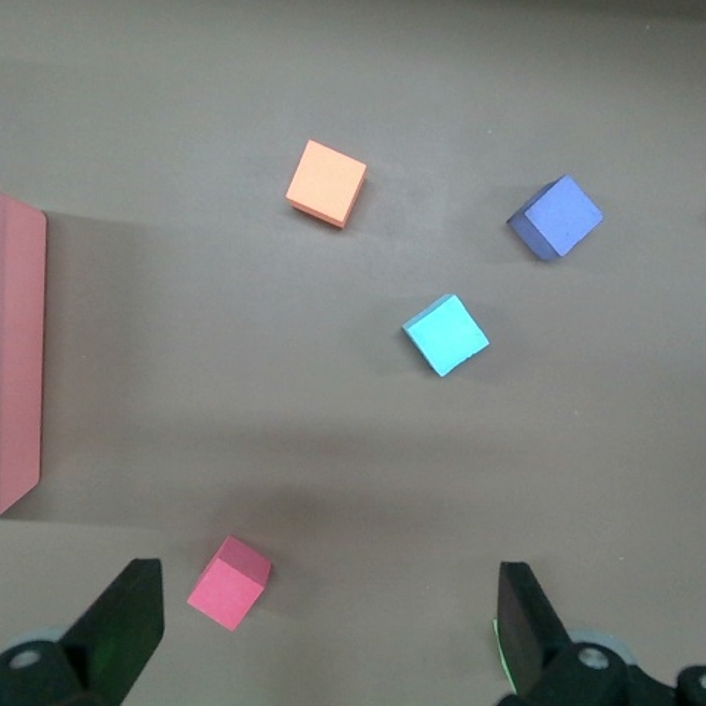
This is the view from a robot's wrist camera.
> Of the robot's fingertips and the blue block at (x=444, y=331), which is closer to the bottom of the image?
the robot's fingertips
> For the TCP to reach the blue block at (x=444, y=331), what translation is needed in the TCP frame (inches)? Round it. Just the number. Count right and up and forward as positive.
3, 2, 16
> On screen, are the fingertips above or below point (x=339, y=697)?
above
